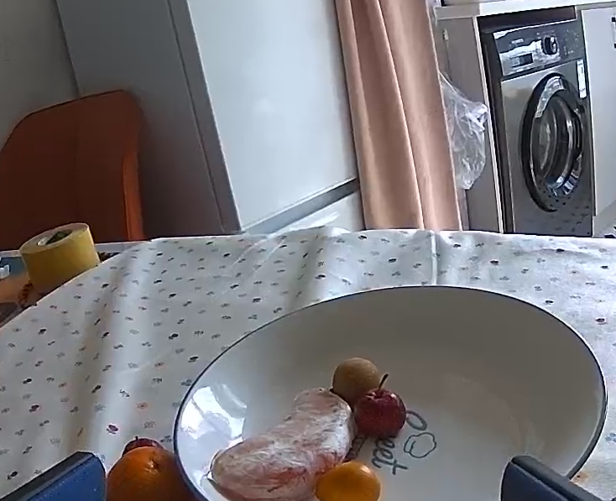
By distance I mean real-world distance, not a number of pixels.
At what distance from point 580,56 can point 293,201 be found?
1.288 metres

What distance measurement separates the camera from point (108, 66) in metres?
1.258

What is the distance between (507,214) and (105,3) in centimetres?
118.8

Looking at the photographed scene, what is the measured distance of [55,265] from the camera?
60.6 cm

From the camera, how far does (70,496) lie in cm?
10.5

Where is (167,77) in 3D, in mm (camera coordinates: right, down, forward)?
(-260, -326, 1120)

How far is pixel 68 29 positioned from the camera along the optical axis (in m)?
1.336

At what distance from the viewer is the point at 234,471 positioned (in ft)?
0.842

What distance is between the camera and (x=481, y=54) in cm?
154.6

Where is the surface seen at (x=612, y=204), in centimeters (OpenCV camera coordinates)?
(117.5, -19.9, 222.4)

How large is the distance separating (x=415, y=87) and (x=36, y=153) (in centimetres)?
83.8

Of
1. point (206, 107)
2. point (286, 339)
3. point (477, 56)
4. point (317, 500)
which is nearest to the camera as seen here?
point (317, 500)

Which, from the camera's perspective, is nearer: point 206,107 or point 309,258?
point 309,258

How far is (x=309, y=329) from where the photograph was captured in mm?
369

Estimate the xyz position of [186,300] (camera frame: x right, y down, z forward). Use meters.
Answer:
(-0.102, 0.041, 0.521)

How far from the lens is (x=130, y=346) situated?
44.9 cm

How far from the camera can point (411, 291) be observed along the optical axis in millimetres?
375

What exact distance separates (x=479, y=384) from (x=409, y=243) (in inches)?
9.56

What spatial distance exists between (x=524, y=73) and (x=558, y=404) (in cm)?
160.3

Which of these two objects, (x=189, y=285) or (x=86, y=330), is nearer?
(x=86, y=330)

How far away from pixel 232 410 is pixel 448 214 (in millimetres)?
1170

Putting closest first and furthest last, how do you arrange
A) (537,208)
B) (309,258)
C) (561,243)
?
(561,243), (309,258), (537,208)

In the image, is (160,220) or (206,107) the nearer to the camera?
(206,107)
